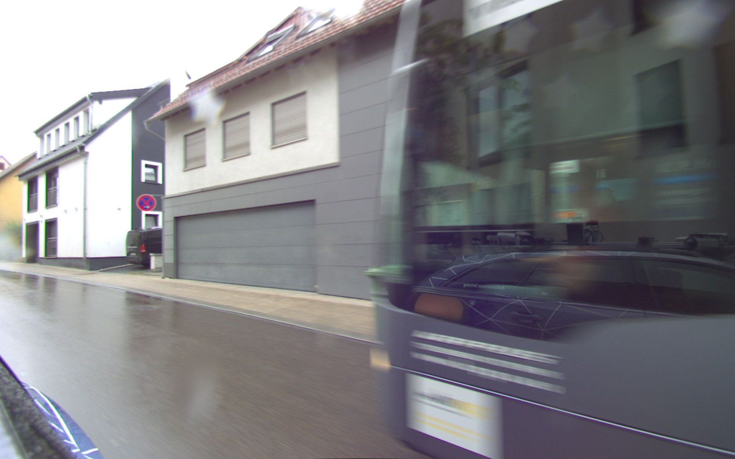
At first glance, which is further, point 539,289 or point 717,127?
point 539,289

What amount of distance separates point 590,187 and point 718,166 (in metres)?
0.48

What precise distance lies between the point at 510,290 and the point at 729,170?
4.84 metres

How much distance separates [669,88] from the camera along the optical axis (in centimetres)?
151

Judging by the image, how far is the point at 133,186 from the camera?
66.9 ft

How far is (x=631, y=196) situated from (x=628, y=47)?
1.91 feet

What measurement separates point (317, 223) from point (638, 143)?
26.4 ft

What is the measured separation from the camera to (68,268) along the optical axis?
66.1 feet

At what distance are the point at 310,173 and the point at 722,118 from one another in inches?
339

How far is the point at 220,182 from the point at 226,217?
1114 mm

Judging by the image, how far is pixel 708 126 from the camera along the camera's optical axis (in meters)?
1.56

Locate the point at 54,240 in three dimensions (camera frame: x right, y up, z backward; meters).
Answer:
(-17.44, -0.67, -21.72)

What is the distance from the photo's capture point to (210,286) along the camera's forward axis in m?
11.9

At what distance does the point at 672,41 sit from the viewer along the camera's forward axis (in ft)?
4.75

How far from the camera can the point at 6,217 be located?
3140 centimetres

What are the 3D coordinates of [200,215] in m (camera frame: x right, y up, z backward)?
(-5.40, 0.41, -12.77)

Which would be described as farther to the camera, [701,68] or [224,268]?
[224,268]

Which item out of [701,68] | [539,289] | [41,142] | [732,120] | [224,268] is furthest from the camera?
[41,142]

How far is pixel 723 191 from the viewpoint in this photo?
1.39 metres

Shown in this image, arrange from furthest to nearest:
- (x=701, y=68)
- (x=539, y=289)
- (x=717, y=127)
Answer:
(x=539, y=289) > (x=717, y=127) > (x=701, y=68)

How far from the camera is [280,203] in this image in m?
10.3

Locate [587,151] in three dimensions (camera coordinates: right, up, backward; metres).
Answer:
(1.02, 0.34, -1.73)
